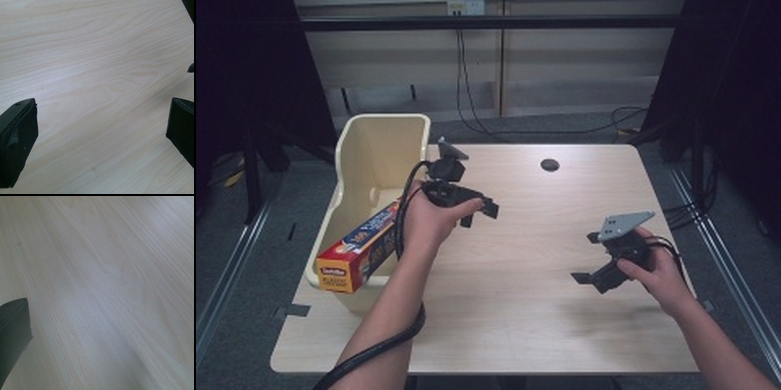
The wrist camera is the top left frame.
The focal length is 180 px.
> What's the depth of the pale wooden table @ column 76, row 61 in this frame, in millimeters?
I'd say 283 millimeters.
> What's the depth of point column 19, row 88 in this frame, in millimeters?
I'd say 237 millimeters.
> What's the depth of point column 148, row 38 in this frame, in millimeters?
I'd say 366 millimeters.
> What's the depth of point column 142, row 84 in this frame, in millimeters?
I'd say 333 millimeters.
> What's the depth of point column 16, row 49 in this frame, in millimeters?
I'd say 247 millimeters.
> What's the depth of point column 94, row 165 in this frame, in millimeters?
I'd say 258 millimeters.
